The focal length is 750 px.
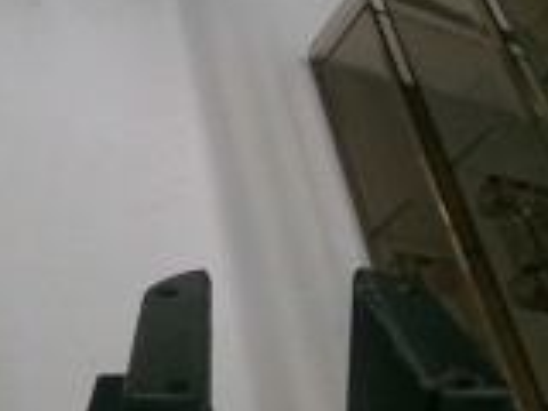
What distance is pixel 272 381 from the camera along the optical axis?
18.5 cm

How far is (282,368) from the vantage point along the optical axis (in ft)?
0.621

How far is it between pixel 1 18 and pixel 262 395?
0.127m

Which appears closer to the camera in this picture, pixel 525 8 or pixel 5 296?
pixel 5 296

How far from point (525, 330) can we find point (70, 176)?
0.387ft

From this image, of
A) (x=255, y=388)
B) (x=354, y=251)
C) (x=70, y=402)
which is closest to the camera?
(x=70, y=402)

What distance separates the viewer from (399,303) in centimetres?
9.4

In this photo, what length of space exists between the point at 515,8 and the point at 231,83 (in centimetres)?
8.9

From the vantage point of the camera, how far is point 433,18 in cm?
22.8

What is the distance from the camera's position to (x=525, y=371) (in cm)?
17.5

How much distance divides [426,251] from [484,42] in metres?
0.058

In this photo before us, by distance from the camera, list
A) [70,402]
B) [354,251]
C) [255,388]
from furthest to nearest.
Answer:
[354,251] → [255,388] → [70,402]

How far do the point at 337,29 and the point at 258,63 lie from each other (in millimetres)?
30

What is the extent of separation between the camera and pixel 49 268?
0.560 feet

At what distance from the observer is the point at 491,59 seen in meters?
0.205

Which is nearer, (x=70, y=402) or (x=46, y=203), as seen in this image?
(x=70, y=402)

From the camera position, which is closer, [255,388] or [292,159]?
[255,388]

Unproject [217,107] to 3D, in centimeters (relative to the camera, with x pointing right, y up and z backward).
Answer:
(-1.8, 3.0, -23.5)

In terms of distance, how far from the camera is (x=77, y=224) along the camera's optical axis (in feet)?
0.597

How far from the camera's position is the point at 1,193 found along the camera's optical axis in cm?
17.6

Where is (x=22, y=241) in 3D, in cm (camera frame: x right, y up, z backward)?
(-5.9, -0.8, -17.1)

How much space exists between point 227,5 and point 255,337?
13.2 cm

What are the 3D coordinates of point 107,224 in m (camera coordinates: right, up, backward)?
(-0.042, -0.005, -0.187)
